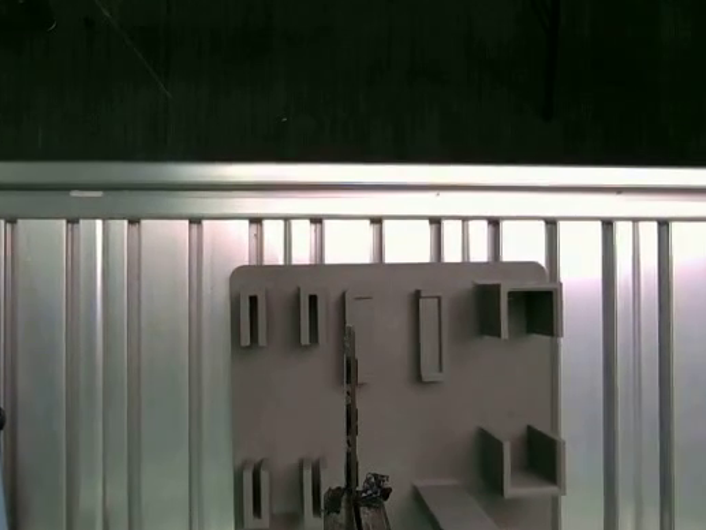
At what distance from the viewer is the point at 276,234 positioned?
13.91 inches

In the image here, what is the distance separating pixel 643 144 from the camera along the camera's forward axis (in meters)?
1.256

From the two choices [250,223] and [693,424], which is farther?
[693,424]

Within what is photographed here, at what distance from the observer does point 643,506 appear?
0.372 m

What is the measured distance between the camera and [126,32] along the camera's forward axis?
114.0 cm

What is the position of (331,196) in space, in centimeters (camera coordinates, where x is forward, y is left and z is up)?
(35.9, 1.5, 4.5)

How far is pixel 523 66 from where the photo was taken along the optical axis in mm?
1236

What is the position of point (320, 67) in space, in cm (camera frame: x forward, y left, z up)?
(118.6, 7.2, 42.9)

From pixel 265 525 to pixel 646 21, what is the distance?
4.569ft

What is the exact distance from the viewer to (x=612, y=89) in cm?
125.6

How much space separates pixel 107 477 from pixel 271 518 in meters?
0.109

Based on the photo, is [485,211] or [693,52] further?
[693,52]

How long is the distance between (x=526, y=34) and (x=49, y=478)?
1262mm

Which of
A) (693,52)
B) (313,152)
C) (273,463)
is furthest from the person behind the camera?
(693,52)

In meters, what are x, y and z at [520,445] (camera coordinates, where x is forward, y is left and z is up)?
(0.356, -0.110, -0.119)

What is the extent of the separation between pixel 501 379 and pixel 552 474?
0.212 feet

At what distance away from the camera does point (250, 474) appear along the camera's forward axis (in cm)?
32.4

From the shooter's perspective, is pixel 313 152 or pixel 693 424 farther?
pixel 313 152

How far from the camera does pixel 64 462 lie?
0.331 m

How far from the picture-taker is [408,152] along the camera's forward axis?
1197mm

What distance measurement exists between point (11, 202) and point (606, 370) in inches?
16.14

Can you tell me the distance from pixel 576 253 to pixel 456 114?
2.958 ft

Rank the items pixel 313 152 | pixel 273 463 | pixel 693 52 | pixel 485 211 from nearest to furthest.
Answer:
pixel 273 463, pixel 485 211, pixel 313 152, pixel 693 52
